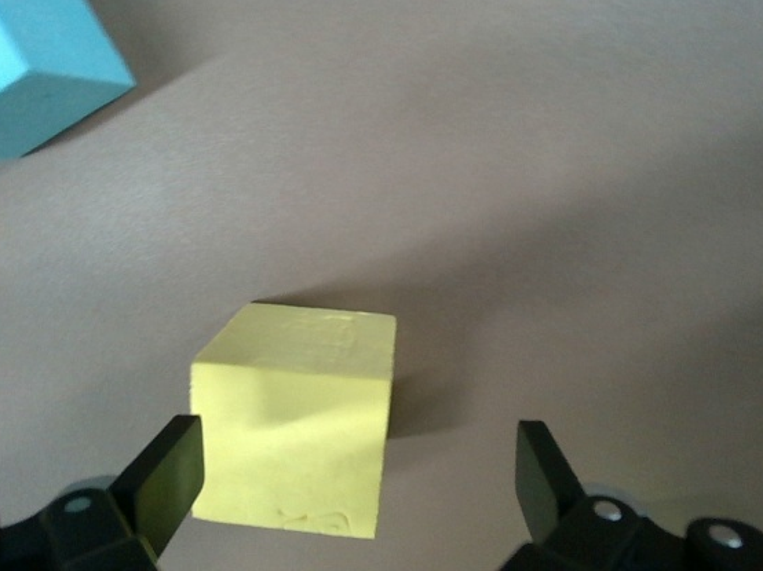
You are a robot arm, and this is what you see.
1. Excluding the object nearer the left edge of the view, which one remains, the yellow block near (289, 385) or the light blue block near (36, 62)?
the yellow block
2. If the arm must stay on the far side of the yellow block near (289, 385) from the light blue block near (36, 62), which side of the yellow block near (289, 385) should it be on, right or left?
right
